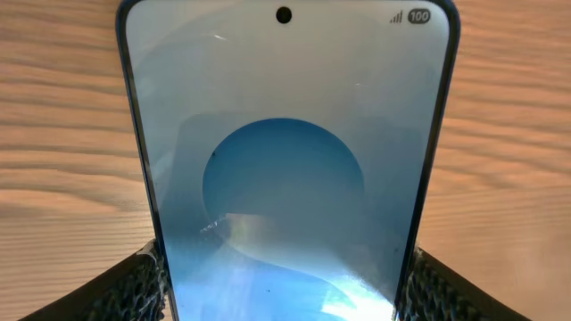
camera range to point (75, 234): 158 mm
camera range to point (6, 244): 152 mm
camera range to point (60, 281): 162 mm
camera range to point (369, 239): 86 mm
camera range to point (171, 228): 86 mm
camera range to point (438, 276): 78 mm
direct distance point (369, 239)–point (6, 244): 187 mm
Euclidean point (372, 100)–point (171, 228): 67 mm
